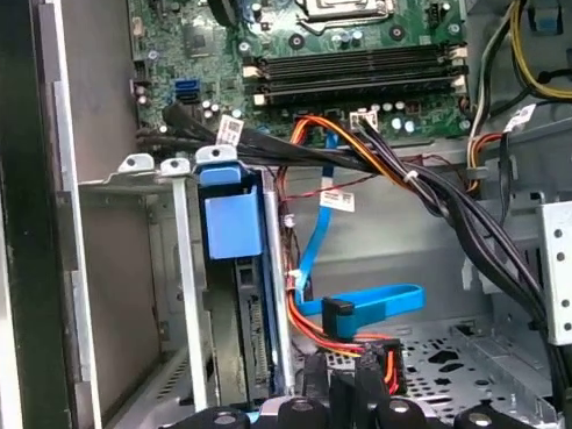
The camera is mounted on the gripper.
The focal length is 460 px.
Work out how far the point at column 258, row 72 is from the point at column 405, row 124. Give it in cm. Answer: 11.0
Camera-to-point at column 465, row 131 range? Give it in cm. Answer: 33.2
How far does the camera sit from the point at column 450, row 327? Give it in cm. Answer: 35.0
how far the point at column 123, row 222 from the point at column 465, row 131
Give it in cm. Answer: 24.8
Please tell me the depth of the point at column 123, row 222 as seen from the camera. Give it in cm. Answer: 30.2
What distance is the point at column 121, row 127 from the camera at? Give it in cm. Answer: 30.4
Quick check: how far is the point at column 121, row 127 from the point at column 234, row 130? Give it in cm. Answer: 8.8
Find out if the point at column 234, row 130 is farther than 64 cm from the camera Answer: No.
